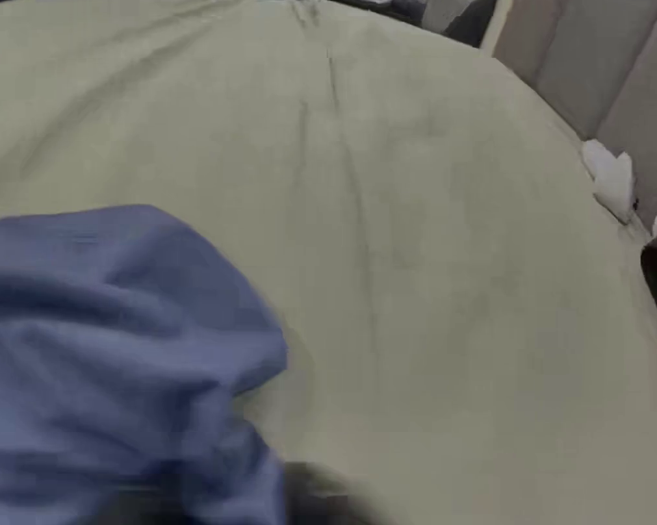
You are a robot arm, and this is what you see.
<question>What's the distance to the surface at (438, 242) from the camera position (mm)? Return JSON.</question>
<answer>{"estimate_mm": 191}</answer>
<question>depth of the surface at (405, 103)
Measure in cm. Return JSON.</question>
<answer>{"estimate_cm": 30.1}</answer>
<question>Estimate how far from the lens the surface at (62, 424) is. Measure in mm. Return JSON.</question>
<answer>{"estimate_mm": 76}</answer>
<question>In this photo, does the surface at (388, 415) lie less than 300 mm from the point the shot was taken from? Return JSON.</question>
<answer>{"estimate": true}</answer>
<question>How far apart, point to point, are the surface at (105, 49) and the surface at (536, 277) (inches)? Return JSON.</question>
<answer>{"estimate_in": 14.8}</answer>
